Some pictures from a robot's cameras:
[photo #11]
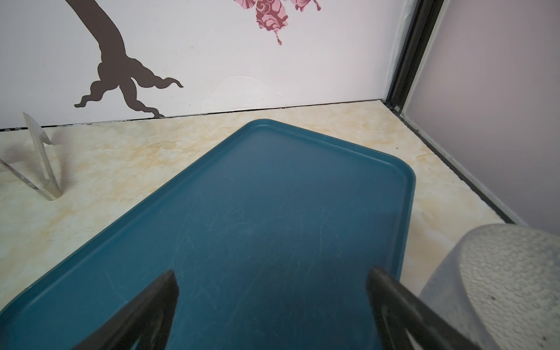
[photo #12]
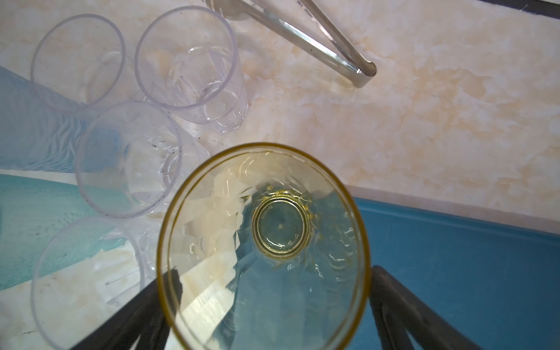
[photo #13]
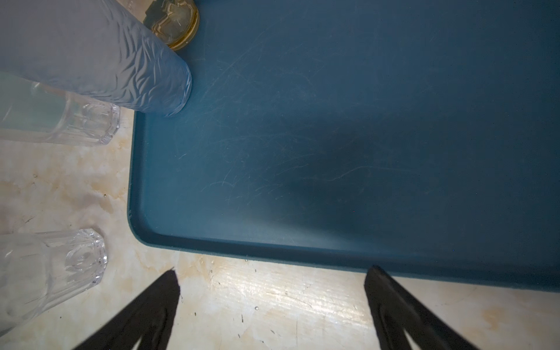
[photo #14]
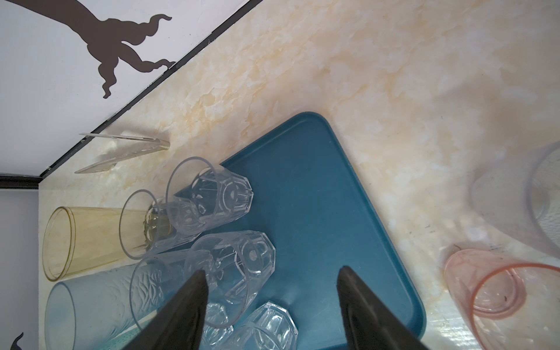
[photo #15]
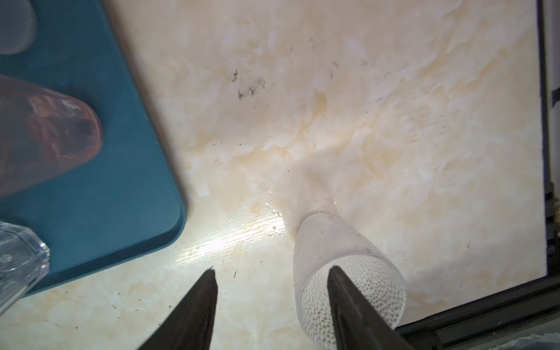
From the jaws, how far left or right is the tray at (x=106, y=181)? Left by 15.0 cm
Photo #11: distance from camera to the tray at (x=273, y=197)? 24.6 cm
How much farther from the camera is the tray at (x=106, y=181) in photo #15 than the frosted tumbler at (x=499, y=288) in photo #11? 10.0 cm
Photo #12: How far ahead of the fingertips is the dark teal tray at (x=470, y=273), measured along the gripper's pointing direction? 6.1 cm
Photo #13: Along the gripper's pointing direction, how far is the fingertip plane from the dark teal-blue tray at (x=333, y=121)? 10.4 cm
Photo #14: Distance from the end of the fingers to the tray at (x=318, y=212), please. 17.0 cm
